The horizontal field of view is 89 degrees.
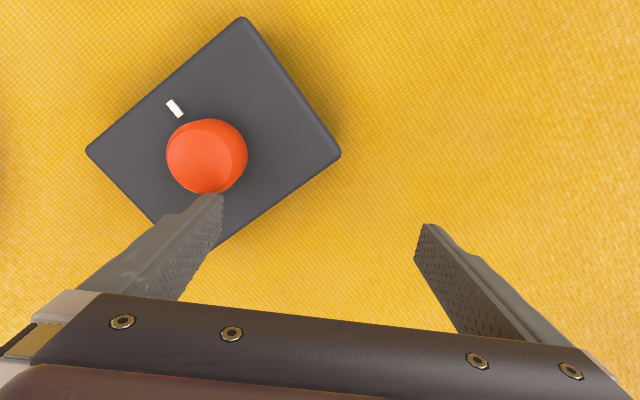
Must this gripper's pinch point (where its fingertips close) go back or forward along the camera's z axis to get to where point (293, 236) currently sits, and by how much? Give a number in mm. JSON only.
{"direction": "forward", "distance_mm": 85}

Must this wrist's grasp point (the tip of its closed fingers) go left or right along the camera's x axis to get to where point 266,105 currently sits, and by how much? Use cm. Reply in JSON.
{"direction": "left", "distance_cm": 3.3}

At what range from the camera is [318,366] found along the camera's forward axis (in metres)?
0.060

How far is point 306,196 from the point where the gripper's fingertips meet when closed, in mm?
79

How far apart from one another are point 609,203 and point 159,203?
0.345 m

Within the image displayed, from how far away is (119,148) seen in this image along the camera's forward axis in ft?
0.659

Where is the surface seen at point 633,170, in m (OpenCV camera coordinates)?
(0.249, -0.023, 0.261)

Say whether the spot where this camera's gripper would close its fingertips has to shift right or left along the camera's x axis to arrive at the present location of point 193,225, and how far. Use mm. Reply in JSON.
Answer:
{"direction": "left", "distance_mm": 53}

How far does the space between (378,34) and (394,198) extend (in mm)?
120

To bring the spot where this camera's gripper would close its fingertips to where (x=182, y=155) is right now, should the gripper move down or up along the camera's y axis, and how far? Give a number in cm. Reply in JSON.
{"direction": "up", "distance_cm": 4.0}

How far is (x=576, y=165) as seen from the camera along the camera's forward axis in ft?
0.848

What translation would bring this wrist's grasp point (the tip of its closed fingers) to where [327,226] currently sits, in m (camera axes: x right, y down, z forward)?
(0.005, 0.005, 0.084)

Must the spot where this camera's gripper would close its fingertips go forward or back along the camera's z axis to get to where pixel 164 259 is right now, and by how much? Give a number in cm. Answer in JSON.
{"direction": "back", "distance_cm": 7.8}

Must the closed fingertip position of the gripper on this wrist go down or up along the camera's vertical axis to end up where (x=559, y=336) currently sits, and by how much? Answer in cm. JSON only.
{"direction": "down", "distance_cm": 2.5}

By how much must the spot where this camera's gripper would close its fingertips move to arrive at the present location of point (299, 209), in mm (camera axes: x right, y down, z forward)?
(-18, -9, 78)

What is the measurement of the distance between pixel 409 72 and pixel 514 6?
8.0 cm

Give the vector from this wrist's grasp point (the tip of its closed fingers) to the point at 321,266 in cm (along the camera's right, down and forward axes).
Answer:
(0.0, 4.0, 9.5)

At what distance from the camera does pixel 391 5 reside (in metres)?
0.221

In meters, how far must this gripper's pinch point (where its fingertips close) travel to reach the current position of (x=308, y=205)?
0.079

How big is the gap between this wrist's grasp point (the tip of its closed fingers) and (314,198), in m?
0.078
